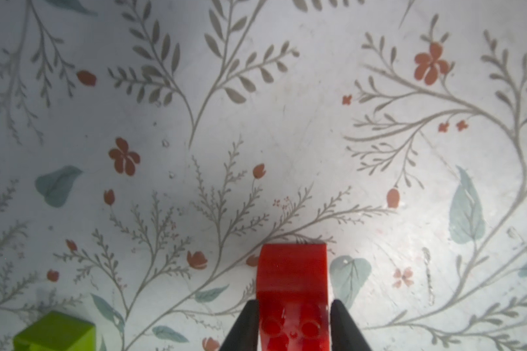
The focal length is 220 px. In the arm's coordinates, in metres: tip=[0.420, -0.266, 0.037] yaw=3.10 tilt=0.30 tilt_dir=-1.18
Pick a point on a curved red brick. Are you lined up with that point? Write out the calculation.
Curved red brick: pixel (291, 272)
Where the gripper would land: (292, 310)
Gap right in the image: about 0.000 m
Gap up in the image: about 0.016 m
Image right, in the arm's axes = (cos(yaw), sin(yaw)) = (cos(3.10), sin(3.10)) = (-0.999, 0.042)
Image up, in the arm's axes = (-sin(yaw), cos(yaw)) = (-0.042, -0.999)
Move = gap right * image right + gap up * image up = 0.000 * (-0.999, 0.042) + 0.016 * (-0.042, -0.999) = (-0.001, -0.016) m
Goal = tip + move = (0.420, -0.266) + (-0.001, -0.016) = (0.419, -0.282) m
Distance to move = sqrt((-0.001)^2 + (-0.016)^2) = 0.016 m
Lined up (within 0.02 m)? 0.016 < 0.02, so yes
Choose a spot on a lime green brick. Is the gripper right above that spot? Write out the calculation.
Lime green brick: pixel (51, 347)
Where the gripper would land: (292, 310)
Gap right in the image: about -0.138 m
Gap up in the image: about -0.040 m
Image right, in the arm's axes = (cos(yaw), sin(yaw)) = (cos(3.10), sin(3.10)) = (-0.999, 0.042)
Image up, in the arm's axes = (-sin(yaw), cos(yaw)) = (-0.042, -0.999)
Move = gap right * image right + gap up * image up = -0.138 * (-0.999, 0.042) + (-0.040) * (-0.042, -0.999) = (0.140, 0.034) m
Goal = tip + move = (0.420, -0.266) + (0.140, 0.034) = (0.560, -0.232) m
Distance to move = sqrt(0.140^2 + 0.034^2) = 0.144 m
Lined up (within 0.02 m)? 0.144 >= 0.02, so no
